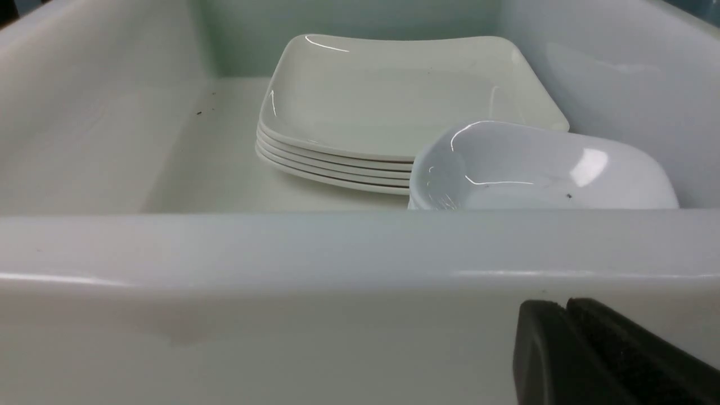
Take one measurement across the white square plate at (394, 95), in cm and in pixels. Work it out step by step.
Physical span ≈ 23.5 cm
Opposite edges: (266, 97), (552, 100)
Apparent span = √((552 − 266)² + (100 − 97)²) = 286 px
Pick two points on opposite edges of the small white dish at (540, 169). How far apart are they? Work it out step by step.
Physical span ≈ 12.6 cm
Opposite edges: (414, 166), (658, 164)
Apparent span = √((658 − 414)² + (166 − 164)²) = 244 px
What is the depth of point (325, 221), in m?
0.136
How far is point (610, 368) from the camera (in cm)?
9.3
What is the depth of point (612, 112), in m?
0.362
